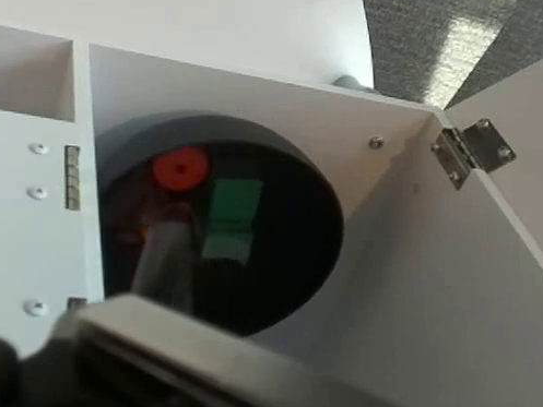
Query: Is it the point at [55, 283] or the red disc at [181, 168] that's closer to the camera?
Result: point at [55, 283]
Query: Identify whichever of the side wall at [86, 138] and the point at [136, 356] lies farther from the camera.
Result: side wall at [86, 138]
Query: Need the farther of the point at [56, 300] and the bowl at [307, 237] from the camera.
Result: bowl at [307, 237]
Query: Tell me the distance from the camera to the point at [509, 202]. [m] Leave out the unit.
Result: 0.49
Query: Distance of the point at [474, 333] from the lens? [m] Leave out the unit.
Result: 0.48
